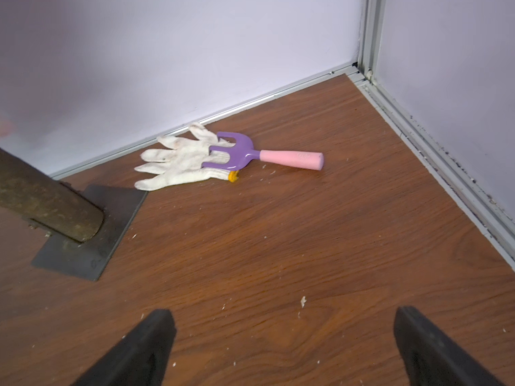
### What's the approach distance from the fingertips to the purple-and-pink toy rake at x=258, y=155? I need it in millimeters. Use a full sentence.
To be level with the purple-and-pink toy rake at x=258, y=155, the gripper must still advance 309 mm.

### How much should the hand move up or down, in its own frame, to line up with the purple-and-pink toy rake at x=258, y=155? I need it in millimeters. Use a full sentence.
For the arm to point straight at the purple-and-pink toy rake at x=258, y=155, its up/down shift in gripper coordinates is 47 mm down.

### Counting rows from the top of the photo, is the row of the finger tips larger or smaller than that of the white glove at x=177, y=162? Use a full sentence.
The row number is larger for the finger tips.

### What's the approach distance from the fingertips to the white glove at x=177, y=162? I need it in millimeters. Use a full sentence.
To be level with the white glove at x=177, y=162, the gripper must still advance 343 mm.

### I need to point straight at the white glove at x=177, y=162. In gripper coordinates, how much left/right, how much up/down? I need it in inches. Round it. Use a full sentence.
Aligning the claw with the white glove at x=177, y=162 in the gripper frame takes 7 in left and 3 in down.

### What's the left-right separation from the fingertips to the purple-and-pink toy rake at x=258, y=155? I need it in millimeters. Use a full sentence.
The off-center distance of the purple-and-pink toy rake at x=258, y=155 from the gripper centerline is 27 mm left.

